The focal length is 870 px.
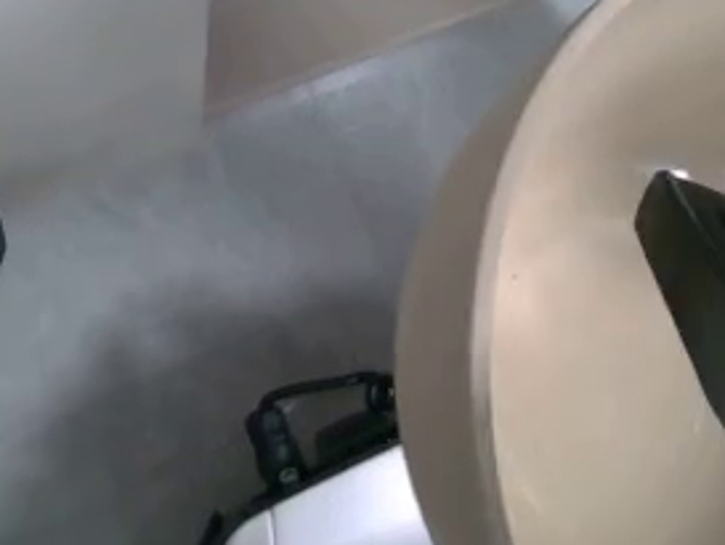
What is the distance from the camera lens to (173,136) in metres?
0.60

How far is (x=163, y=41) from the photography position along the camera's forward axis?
430 millimetres

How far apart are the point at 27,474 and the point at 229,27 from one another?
393 millimetres

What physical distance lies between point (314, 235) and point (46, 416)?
0.27 metres

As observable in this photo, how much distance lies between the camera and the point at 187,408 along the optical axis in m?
0.72

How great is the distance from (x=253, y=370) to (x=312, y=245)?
12.0 centimetres

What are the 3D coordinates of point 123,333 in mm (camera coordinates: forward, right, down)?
(715, -203, 52)

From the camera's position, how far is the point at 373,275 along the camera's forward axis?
2.515 feet

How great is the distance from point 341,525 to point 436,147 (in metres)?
0.40

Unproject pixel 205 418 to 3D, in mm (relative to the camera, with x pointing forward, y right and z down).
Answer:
(722, -133, 123)

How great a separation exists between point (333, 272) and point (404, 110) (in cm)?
16.3

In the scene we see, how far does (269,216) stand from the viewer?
0.75 metres

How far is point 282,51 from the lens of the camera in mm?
642

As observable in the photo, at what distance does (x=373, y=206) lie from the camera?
0.77 meters

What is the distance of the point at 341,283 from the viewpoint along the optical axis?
760 mm

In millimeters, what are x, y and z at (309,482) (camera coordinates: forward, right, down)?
(499, -32, 120)

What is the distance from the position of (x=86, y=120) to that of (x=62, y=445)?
31.9cm

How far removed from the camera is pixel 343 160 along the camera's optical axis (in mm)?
773
